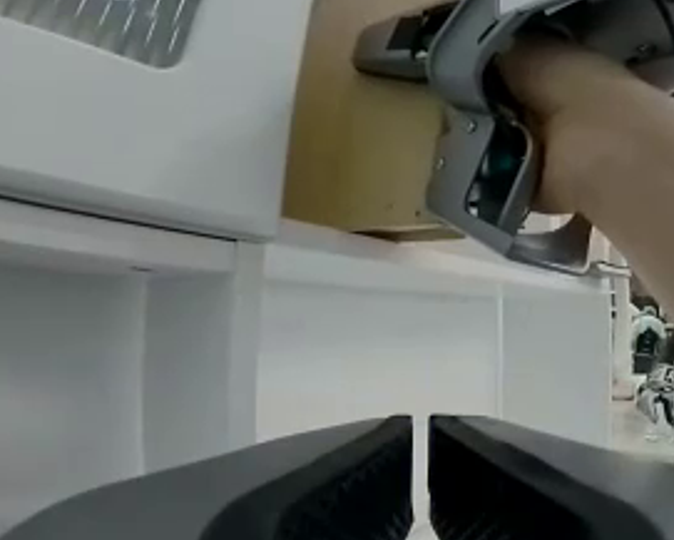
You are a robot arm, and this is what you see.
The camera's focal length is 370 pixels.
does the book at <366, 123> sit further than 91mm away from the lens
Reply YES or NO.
YES

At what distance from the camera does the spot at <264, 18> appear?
175mm

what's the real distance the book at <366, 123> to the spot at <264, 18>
84mm

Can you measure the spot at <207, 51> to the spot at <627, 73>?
181mm

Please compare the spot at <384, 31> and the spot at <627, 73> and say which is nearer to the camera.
the spot at <627, 73>

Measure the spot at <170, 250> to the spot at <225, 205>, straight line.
31mm

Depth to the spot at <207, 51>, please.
158mm

